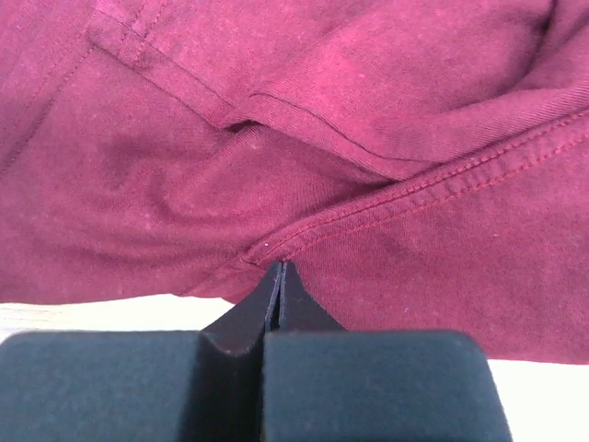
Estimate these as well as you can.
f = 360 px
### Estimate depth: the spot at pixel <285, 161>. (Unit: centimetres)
14.2

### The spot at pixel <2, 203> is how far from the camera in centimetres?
16.3

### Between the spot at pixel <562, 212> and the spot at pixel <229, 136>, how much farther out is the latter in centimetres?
3.2

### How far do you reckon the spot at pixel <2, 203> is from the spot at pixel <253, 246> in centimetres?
11.9

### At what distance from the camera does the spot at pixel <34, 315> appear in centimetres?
17.5

